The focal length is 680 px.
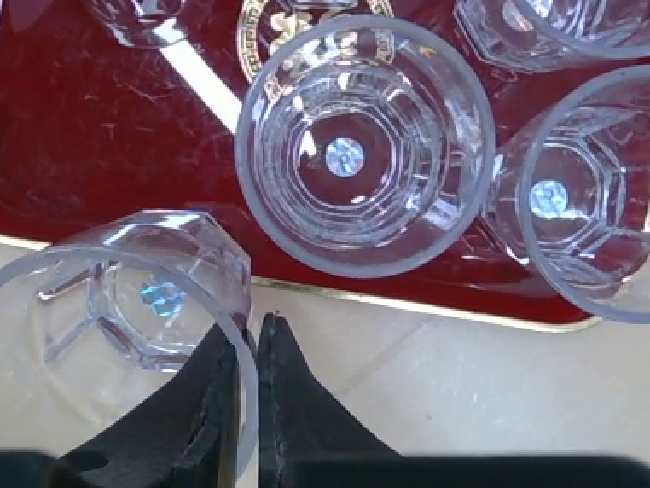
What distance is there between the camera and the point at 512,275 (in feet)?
0.778

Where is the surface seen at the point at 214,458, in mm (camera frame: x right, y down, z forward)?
(-13, 24, 76)

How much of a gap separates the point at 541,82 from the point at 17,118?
181 millimetres

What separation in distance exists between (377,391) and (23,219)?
139 millimetres

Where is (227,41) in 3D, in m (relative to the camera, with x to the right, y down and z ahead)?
(-0.034, -0.069, 0.230)

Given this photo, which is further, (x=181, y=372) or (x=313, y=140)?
(x=313, y=140)

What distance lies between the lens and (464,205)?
0.171 meters

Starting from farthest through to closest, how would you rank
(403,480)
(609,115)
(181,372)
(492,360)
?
(492,360) → (609,115) → (181,372) → (403,480)

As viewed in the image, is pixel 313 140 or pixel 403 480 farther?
pixel 313 140

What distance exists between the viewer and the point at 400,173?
22.9cm

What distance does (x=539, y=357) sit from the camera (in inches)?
9.72

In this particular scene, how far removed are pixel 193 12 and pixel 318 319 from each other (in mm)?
115

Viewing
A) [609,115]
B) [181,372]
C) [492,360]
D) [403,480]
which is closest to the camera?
[403,480]

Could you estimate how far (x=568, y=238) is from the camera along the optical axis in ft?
0.741

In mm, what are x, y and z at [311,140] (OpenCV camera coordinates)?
(-5, -35, 230)

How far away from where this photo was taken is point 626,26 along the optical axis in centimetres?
21.6

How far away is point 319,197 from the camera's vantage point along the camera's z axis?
231 mm

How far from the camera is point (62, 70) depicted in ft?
0.745

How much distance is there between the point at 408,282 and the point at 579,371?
0.233ft

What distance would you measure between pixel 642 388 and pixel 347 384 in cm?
10.6

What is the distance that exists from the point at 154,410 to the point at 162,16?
0.568ft

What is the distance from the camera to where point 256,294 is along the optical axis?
241 mm
